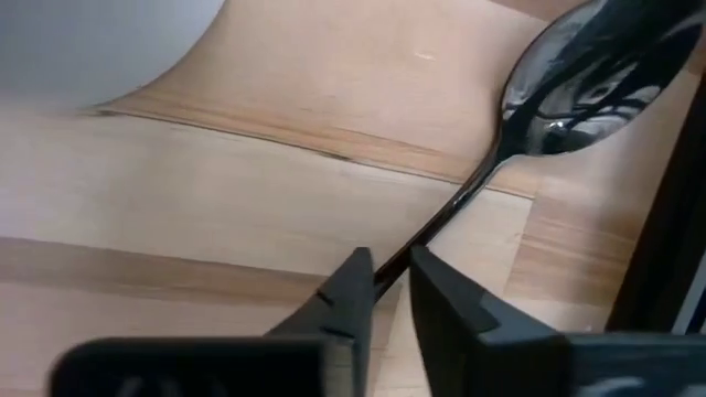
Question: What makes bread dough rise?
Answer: Yeast

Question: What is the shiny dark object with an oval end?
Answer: It is a spoon.

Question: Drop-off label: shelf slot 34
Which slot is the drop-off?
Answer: Slot 34

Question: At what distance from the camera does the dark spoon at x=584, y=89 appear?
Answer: approx. 84 millimeters

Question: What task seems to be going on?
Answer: The gripper seems to be picking up or placing a spoon.

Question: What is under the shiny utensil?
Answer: A pale wooden surface is under the spoon.

